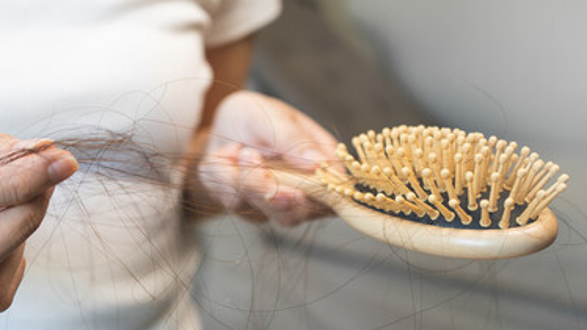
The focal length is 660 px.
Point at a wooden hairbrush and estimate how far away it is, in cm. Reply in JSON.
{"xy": [440, 195], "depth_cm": 44.7}
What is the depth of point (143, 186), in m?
0.534
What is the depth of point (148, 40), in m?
0.542
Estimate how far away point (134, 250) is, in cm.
56.0
